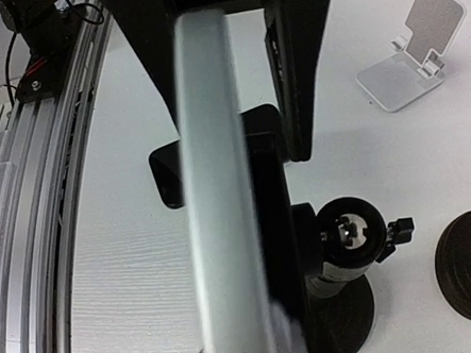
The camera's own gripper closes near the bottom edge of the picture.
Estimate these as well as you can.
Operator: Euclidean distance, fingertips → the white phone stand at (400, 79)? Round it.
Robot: 39 cm
